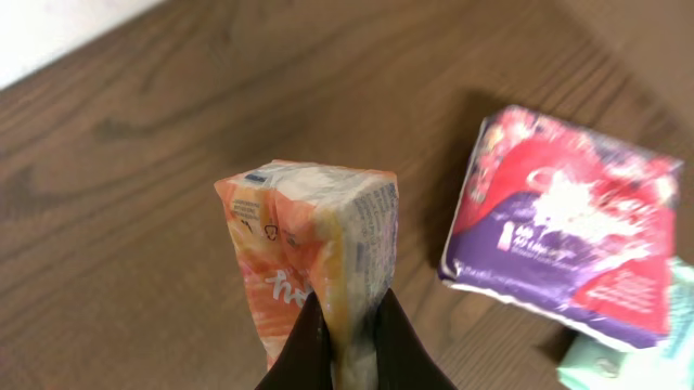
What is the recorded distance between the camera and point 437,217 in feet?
0.880

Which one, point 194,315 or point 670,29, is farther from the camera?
point 670,29

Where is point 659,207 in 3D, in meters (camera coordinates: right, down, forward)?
(0.194, 0.009, 0.214)

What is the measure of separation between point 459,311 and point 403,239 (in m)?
0.064

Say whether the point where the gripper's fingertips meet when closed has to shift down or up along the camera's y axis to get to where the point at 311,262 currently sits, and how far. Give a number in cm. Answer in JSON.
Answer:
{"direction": "up", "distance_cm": 1.8}

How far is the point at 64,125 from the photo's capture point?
0.262m

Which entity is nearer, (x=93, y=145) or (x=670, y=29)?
(x=93, y=145)

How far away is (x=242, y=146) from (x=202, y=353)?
14.9 centimetres

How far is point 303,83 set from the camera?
284 millimetres

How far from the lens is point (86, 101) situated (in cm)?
26.8

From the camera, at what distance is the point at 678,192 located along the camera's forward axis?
287 mm

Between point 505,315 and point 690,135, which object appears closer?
point 505,315

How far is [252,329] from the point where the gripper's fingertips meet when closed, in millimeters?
170

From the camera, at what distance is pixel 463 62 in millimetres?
299

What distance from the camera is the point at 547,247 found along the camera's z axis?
20.6 centimetres

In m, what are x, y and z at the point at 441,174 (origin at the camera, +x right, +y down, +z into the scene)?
(0.077, -0.015, 0.276)

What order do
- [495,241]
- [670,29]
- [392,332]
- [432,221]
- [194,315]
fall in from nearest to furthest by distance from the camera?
[392,332]
[495,241]
[194,315]
[432,221]
[670,29]

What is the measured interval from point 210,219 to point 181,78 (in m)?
0.117

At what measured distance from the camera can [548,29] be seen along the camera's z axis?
313 millimetres

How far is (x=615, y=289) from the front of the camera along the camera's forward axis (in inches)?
7.97

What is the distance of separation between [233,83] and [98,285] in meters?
0.176

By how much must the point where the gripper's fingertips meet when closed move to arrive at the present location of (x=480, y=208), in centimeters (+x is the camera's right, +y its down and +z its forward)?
(8.5, -2.6, 12.1)

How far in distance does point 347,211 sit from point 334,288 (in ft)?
0.055

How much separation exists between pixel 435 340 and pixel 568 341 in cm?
10.0

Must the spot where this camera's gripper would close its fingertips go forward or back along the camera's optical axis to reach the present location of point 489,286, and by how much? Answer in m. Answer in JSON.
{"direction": "forward", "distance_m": 0.118}

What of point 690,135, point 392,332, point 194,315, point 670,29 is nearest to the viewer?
point 392,332

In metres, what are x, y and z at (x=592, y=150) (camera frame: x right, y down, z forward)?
(0.159, -0.028, 0.223)
